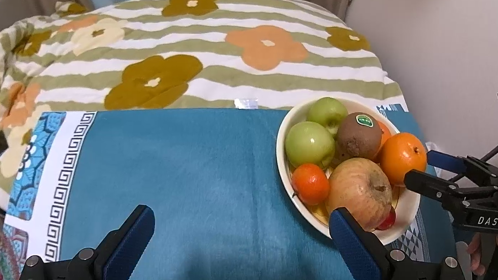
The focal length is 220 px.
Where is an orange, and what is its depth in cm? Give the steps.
Position in the image: (311, 183)
Edge pixels: (296, 193), (325, 174)
Span in pixels = sqrt((325 - 296)^2 + (193 - 174)^2) = 35 px
True span ≈ 3.1 cm
Depth = focal length * true span / span in pixels = 220 * 3.1 / 35 = 19.5 cm
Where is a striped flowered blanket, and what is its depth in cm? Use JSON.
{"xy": [187, 50], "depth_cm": 64.8}
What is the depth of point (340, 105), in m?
0.239
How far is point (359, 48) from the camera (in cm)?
74.3
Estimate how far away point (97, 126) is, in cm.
26.3
